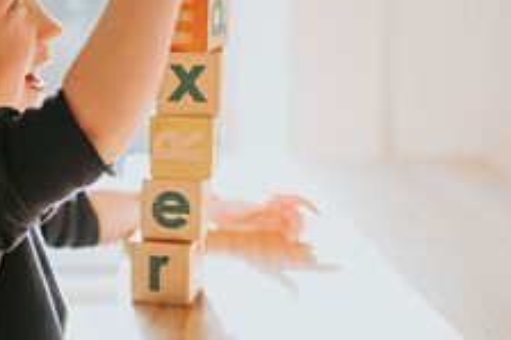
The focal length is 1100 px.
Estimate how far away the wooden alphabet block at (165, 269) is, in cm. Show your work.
Opposite edges: (130, 274), (202, 274)
Real span ≈ 6.6 cm
Span in pixels = 202 − 130 = 72 px
Depth = focal length × real span / span in pixels = 1100 × 6.6 / 72 = 100.8 cm
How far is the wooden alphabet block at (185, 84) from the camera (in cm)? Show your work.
Opposite edges: (158, 91), (221, 91)
Real span ≈ 5.8 cm
Span in pixels = 221 − 158 = 63 px
Depth = focal length × real span / span in pixels = 1100 × 5.8 / 63 = 101.3 cm
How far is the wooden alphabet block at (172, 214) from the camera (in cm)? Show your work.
Opposite edges: (140, 209), (205, 209)
Real span ≈ 6.0 cm
Span in pixels = 205 − 140 = 65 px
Depth = focal length × real span / span in pixels = 1100 × 6.0 / 65 = 101.5 cm
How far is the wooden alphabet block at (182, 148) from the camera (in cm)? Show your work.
Opposite edges: (182, 115), (182, 180)
Real span ≈ 6.0 cm
Span in pixels = 180 − 115 = 65 px
Depth = focal length × real span / span in pixels = 1100 × 6.0 / 65 = 101.5 cm
